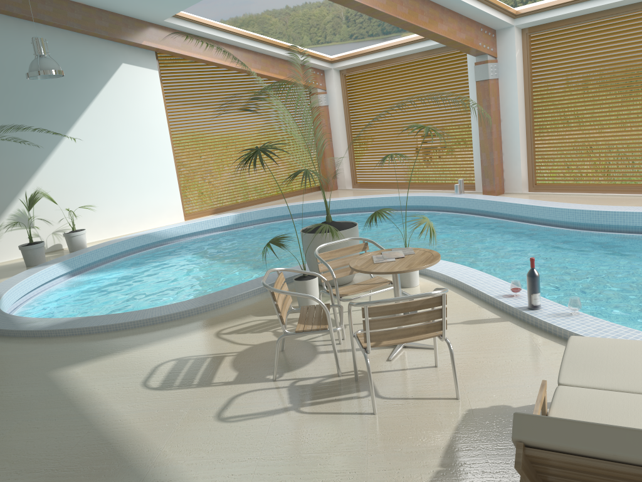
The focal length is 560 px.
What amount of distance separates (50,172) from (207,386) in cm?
809

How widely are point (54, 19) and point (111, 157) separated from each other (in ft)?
8.77

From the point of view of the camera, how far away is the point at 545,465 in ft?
5.83

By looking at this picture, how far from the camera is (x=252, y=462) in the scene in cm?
313

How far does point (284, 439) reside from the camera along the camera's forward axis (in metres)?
3.32

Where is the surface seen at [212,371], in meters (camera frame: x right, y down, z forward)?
(-0.86, 1.03, 4.41)

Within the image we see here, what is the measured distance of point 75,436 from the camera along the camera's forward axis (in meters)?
3.66

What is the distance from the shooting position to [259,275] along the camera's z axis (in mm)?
8099

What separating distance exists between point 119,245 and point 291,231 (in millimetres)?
3294

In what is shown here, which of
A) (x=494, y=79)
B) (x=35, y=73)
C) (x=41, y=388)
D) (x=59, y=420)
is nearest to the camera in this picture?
(x=59, y=420)

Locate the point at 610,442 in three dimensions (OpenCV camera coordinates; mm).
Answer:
(823, 572, 1578)

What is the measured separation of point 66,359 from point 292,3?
16252 millimetres

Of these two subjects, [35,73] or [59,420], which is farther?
[35,73]

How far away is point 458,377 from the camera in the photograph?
381 centimetres

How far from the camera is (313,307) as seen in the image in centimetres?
450

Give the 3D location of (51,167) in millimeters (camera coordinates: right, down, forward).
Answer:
(-5123, -1390, 10579)

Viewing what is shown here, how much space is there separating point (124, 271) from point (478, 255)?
229 inches

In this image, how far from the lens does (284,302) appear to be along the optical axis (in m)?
4.30

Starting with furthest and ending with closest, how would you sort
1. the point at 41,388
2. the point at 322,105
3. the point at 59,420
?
1. the point at 322,105
2. the point at 41,388
3. the point at 59,420

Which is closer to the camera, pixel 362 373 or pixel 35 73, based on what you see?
pixel 362 373

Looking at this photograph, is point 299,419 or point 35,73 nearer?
point 299,419

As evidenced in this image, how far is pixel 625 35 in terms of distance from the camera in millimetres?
9075

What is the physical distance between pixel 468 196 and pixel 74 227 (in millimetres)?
7512
